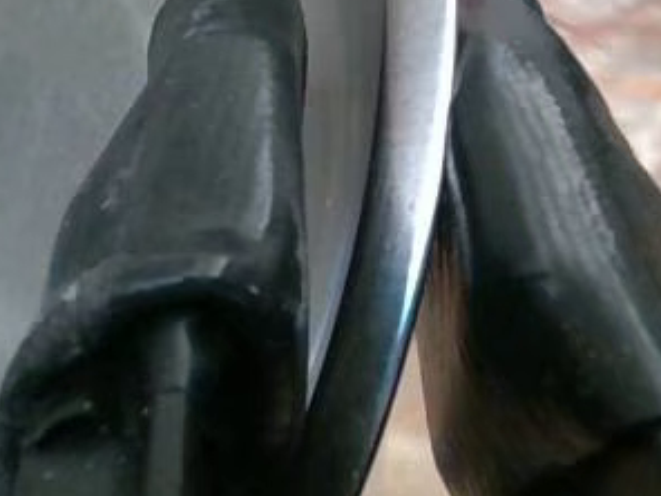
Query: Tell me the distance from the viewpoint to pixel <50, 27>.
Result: I'd estimate 14.1 centimetres.
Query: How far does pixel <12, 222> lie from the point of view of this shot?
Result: The camera is 13.7 centimetres from pixel <12, 222>.
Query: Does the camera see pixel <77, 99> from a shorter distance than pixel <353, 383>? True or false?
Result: False.
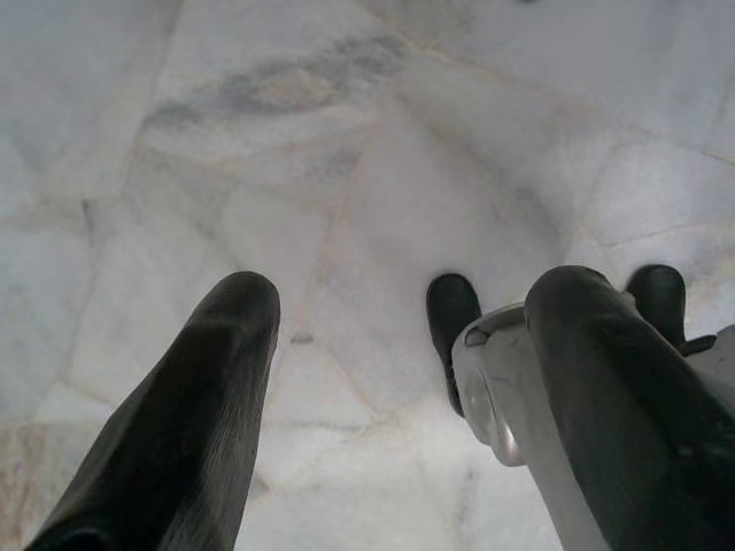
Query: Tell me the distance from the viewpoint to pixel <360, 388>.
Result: I'd estimate 63.3 centimetres.
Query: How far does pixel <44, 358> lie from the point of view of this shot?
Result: The camera is 68.0 centimetres from pixel <44, 358>.
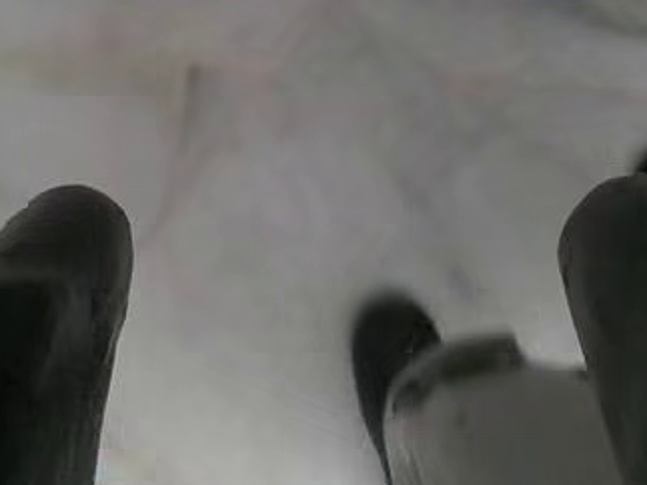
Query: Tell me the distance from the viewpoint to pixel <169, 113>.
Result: I'd estimate 59.9 centimetres.
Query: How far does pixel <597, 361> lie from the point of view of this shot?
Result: The camera is 9.8 centimetres from pixel <597, 361>.
